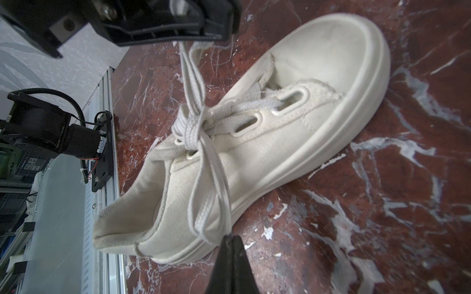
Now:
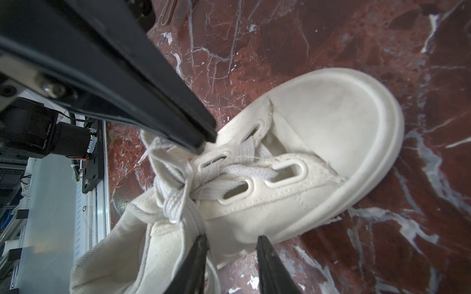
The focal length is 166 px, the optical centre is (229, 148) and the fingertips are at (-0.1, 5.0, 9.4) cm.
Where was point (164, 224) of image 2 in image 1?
[182, 161]
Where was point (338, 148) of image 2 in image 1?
[333, 69]
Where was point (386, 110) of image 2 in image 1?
[371, 32]
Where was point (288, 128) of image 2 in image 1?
[289, 68]
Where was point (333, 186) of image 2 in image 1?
[333, 104]
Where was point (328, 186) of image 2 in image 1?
[329, 104]
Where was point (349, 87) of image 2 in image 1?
[337, 22]
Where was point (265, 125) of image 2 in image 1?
[269, 71]
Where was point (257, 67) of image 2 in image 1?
[256, 47]
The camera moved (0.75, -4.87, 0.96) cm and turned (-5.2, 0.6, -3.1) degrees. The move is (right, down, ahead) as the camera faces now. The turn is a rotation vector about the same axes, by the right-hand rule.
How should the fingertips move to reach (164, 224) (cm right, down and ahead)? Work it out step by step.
Same point in image 1: (182, 161)
Lens distortion: small
With the camera's turn undone = (182, 161) rotated by (5.2, -0.6, 3.1) degrees = (180, 143)
Parallax in y = 143 - 224 = -81 px
Pixels from centre = 143 - 148 = -5 px
Depth = (focal length * move down - pixels from centre * move ahead) / parallax = (166 * (-4.87) - (-5) * 0.96) / (-81) = (-808.42 - (-4.8)) / (-81) = -803.62 / (-81) = 9.9 cm
Right of the camera ≈ -3.9 cm
Down from the camera ≈ 4.2 cm
Offset = (right, down, depth) - fingertips = (-3.9, 4.2, 9.9) - (-0.1, 5.0, 9.4) = (-3.8, -0.8, 0.5) cm
Between the fingers? maybe
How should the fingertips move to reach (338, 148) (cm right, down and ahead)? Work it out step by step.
Same point in image 1: (333, 69)
Lens distortion: small
With the camera's turn undone = (333, 69) rotated by (5.2, -0.6, 3.1) degrees = (340, 56)
Parallax in y = 56 - 148 = -92 px
Pixels from centre = 56 - 148 = -92 px
Depth = (focal length * move down - pixels from centre * move ahead) / parallax = (166 * (-4.87) - (-92) * 0.96) / (-92) = (-808.42 - (-88.32)) / (-92) = -720.1 / (-92) = 7.8 cm
Right of the camera = (x - centre x) * depth / focal length = (338 - 229) * 7.8 / 166 = 5.1 cm
Down from the camera = (y - centre y) * depth / focal length = (148 - 148) * 7.8 / 166 = 0.0 cm
Offset = (right, down, depth) - fingertips = (5.1, 0.0, 7.8) - (-0.1, 5.0, 9.4) = (5.2, -5.0, -1.6) cm
Between the fingers? no
